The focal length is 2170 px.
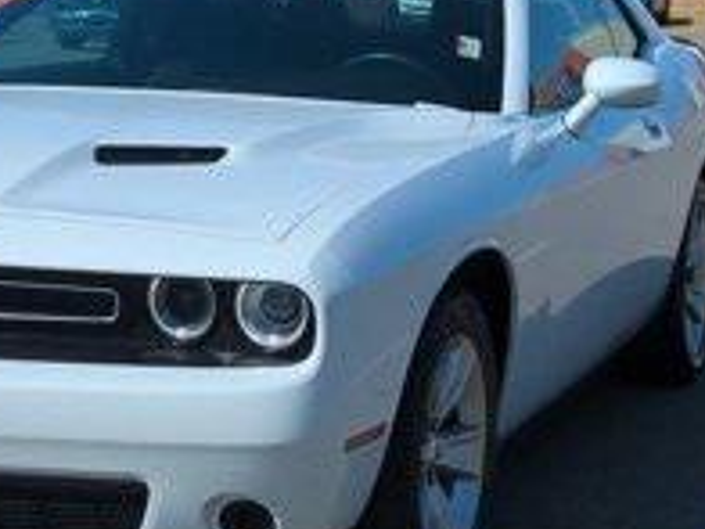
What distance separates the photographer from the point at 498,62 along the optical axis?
223 inches

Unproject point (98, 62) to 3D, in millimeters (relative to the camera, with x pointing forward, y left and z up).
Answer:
(5867, 686, 545)

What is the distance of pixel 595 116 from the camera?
19.8 feet

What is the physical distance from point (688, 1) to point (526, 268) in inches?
2084

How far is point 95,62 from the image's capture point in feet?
19.3

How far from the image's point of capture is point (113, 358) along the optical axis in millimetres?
4100

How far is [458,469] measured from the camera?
4.87 m

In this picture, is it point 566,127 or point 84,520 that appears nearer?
point 84,520

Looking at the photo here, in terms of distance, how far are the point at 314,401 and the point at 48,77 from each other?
2101 mm

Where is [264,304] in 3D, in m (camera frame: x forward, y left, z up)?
(4.12, 0.17, -0.07)

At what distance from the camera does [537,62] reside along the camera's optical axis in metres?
5.79

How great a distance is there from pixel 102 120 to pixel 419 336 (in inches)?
42.4

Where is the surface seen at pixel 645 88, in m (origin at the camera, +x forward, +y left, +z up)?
(5.60, -0.75, 0.45)

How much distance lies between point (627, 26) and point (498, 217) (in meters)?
2.41

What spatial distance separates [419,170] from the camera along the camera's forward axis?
4.69 m

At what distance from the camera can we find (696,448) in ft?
21.9

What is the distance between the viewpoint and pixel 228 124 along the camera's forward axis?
5.12m

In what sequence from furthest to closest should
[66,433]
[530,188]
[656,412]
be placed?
[656,412] → [530,188] → [66,433]

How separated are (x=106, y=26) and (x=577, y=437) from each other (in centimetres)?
199

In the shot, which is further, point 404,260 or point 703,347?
point 703,347

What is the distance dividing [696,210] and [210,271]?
3.85 m

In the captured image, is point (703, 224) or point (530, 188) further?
point (703, 224)

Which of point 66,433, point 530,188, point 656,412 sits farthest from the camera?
point 656,412
